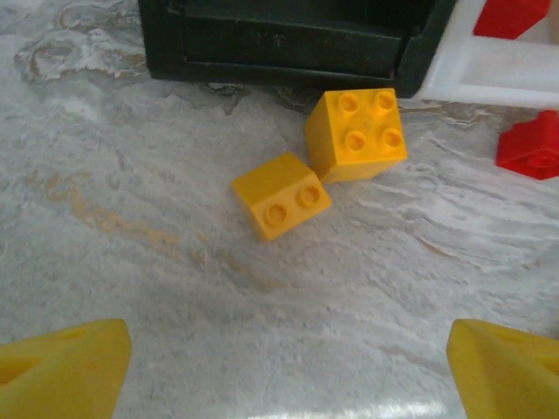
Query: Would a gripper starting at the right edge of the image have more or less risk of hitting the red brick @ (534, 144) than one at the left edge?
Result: More.
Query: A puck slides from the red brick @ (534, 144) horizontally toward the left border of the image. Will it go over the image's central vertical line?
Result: Yes.
